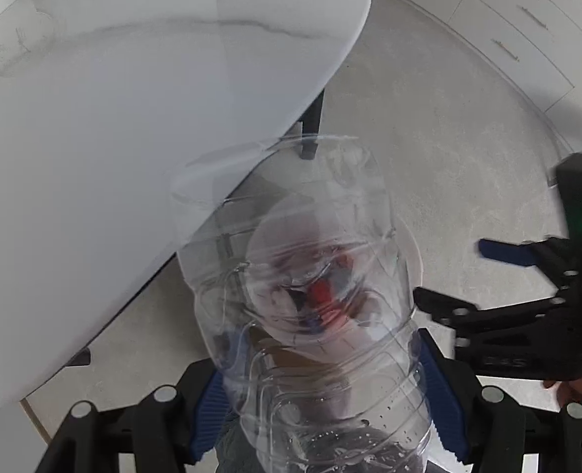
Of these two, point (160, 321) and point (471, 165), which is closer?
point (160, 321)

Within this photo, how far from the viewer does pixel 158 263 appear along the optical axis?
17.5 cm

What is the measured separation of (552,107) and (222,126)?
190.5 centimetres

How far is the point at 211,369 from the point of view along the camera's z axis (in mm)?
90

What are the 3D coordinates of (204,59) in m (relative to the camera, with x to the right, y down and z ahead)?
(-0.078, -0.152, 0.223)

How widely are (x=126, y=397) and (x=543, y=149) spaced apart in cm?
217.9

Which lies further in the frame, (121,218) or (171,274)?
(171,274)

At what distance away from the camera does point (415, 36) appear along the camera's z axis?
1.32 m

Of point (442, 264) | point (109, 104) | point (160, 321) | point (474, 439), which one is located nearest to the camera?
point (474, 439)

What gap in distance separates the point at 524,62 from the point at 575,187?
1.80 m

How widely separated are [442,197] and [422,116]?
38.5 cm

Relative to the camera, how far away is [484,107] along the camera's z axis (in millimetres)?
1216

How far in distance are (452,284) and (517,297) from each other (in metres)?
0.34

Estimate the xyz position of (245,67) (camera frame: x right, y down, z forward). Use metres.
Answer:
(-0.040, -0.139, 0.222)

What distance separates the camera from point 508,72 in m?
1.25

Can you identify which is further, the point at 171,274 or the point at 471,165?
the point at 471,165

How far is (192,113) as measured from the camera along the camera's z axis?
20.6cm

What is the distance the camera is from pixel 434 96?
1195mm

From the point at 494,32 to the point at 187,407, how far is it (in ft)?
6.45

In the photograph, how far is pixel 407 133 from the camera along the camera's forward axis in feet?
3.66

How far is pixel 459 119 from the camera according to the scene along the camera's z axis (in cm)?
117.1

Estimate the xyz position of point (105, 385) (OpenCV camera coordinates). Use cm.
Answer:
(-62.3, 45.9, 77.7)

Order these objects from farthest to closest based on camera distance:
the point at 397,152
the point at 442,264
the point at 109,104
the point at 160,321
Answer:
the point at 397,152 > the point at 442,264 > the point at 160,321 > the point at 109,104
